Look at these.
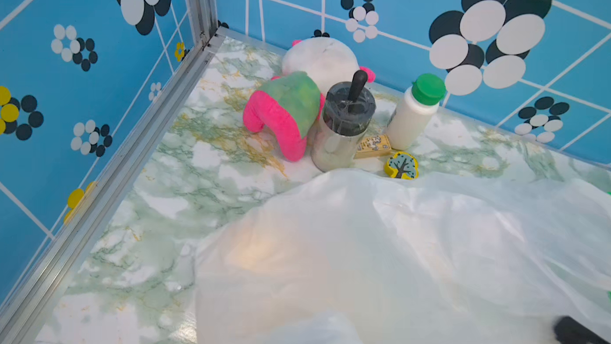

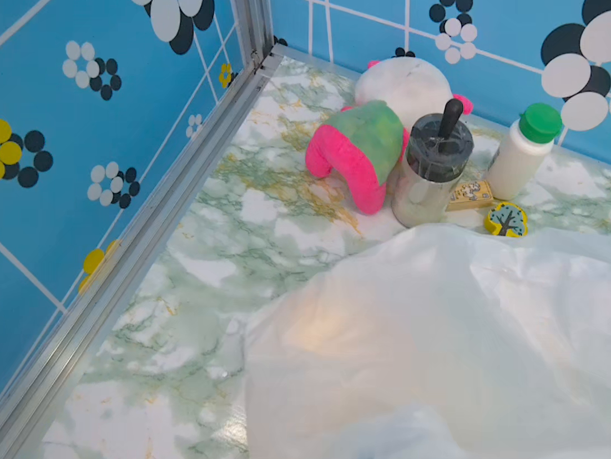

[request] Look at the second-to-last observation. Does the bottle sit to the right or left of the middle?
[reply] right
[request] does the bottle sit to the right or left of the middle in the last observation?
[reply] right
